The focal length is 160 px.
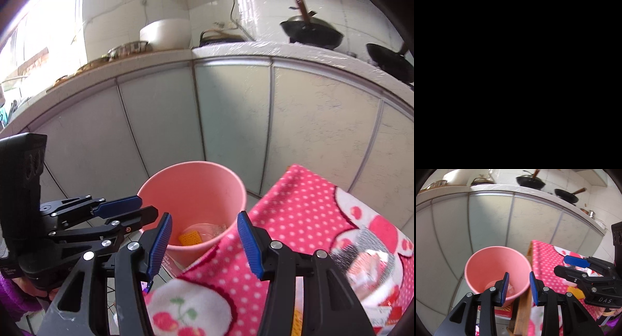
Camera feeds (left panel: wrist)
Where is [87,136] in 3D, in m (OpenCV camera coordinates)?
(-0.399, -0.134, 0.417)

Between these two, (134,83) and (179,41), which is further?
(179,41)

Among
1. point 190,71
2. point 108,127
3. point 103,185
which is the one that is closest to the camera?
point 108,127

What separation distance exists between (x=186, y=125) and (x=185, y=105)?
101 millimetres

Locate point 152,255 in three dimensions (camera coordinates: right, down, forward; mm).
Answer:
(-28, 41, 72)

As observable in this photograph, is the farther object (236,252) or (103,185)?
(103,185)

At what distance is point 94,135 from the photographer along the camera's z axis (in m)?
0.43

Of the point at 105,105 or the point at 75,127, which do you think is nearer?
the point at 75,127

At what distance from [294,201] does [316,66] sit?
411mm

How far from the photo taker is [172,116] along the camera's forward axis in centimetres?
66.0

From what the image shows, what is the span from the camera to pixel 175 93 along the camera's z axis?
61.8cm

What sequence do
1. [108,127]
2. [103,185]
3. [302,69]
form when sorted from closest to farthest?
[302,69], [108,127], [103,185]

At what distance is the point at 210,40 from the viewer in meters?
0.63

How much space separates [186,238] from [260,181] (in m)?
0.46

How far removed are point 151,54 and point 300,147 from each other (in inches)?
25.64

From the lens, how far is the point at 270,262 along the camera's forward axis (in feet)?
0.22

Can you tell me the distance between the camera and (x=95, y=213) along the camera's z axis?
0.14 m

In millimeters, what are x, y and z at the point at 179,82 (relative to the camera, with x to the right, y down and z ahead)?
(-115, -410, 605)

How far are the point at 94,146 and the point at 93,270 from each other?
0.54 metres

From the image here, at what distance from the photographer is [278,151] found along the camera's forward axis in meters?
0.58

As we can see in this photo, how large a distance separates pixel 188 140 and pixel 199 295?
71.8 cm

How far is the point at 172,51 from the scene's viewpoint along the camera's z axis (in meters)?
0.49

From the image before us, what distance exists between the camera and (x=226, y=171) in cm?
34.1
